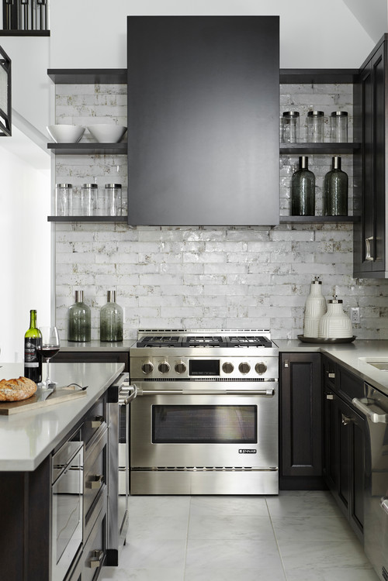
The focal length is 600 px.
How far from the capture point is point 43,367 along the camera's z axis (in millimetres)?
2762

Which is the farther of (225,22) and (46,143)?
(46,143)

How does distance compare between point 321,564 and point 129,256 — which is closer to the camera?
point 321,564

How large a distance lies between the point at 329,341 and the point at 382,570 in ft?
5.75

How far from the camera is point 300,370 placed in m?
3.83

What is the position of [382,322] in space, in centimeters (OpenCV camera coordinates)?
(135, 23, 433)

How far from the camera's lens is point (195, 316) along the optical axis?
14.4 feet

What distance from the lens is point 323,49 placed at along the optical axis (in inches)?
170

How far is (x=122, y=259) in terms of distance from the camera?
439 cm

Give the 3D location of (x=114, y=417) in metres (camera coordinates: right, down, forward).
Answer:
(-0.35, 0.56, 2.66)

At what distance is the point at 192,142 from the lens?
157 inches

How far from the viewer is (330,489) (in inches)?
144

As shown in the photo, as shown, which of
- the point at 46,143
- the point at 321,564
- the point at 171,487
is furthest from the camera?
the point at 46,143

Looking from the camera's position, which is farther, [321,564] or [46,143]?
[46,143]

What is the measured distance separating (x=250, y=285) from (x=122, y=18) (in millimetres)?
2123

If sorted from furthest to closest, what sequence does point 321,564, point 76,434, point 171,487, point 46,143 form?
point 46,143
point 171,487
point 321,564
point 76,434

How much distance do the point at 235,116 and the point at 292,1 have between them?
1.07 metres

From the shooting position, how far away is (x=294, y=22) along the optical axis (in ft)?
14.2

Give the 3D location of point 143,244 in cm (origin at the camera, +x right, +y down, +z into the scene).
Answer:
(-37, -34, 439)

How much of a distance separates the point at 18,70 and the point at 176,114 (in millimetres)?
1320

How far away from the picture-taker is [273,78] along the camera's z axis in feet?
13.1

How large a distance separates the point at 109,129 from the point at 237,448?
2.28 m

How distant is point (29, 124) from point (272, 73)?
5.91 ft
